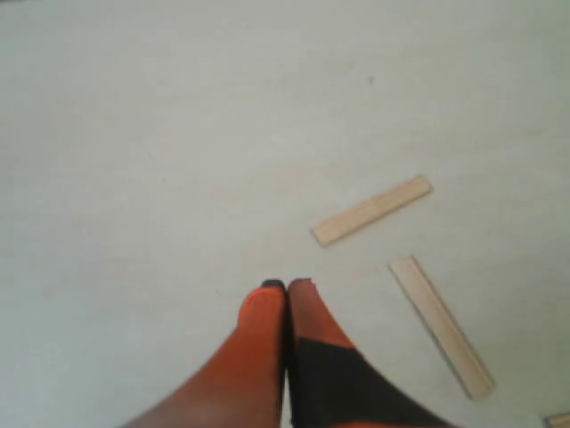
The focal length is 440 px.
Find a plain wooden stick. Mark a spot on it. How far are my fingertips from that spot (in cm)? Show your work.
Where the fingertips would meet: pixel (289, 311), depth ≈ 12.0 cm
Plain wooden stick: pixel (476, 379), depth ≈ 32.1 cm
Forward = object depth − fingertip depth = 32.1 − 12.0 = 20.1 cm
Right of the fingertips ≈ 13.8 cm
Down from the fingertips ≈ 10.2 cm
Total distance = √(forward² + right² + down²) = √(20.1² + 13.8² + 10.2²) = 26.4 cm
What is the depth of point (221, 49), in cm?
45.5
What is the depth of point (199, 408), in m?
0.062
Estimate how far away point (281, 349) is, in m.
0.092
